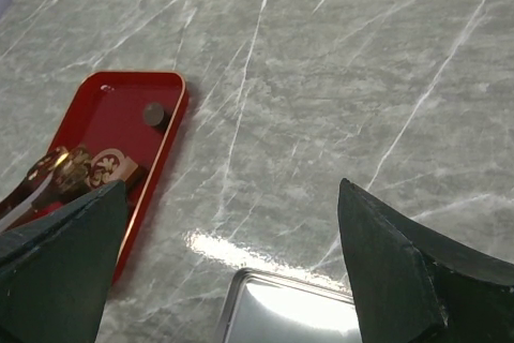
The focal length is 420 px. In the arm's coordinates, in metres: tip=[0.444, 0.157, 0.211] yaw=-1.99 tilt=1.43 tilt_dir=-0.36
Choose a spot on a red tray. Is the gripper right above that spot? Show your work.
Red tray: pixel (102, 119)
Going straight down, the gripper lands at: (353, 294)
Error right in the picture ~ -0.271 m
Error up in the picture ~ 0.218 m
Picture right, in the arm's axes = (cos(yaw), sin(yaw)) = (cos(-1.99), sin(-1.99)) = (-0.407, -0.913)
Picture up, in the arm's axes = (-sin(yaw), cos(yaw)) = (0.913, -0.407)
Move = error right * picture right + error up * picture up = -0.271 * (-0.407, -0.913) + 0.218 * (0.913, -0.407) = (0.309, 0.159) m
New position = tip + move = (0.444, 0.157) + (0.309, 0.159) = (0.753, 0.316) m
Distance to move = sqrt(0.309**2 + 0.159**2) = 0.348 m
Lined up (within 0.02 m)? 0.348 >= 0.02, so no
